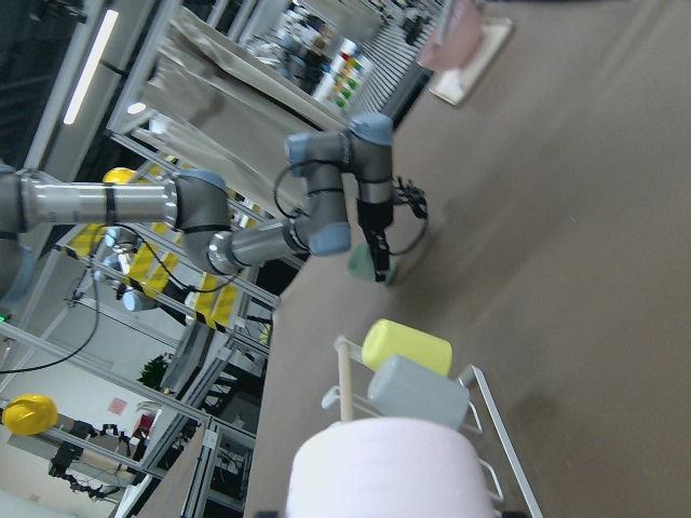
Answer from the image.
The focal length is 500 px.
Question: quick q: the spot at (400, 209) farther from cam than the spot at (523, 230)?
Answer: yes

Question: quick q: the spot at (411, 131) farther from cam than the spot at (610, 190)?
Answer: yes

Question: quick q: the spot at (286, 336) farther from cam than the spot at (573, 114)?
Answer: yes

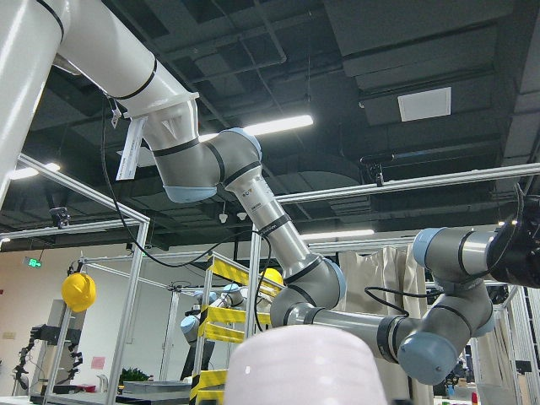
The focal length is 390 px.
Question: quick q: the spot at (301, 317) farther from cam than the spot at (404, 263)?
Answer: no

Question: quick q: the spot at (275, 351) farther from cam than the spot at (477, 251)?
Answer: no

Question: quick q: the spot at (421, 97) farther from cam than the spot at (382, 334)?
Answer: yes

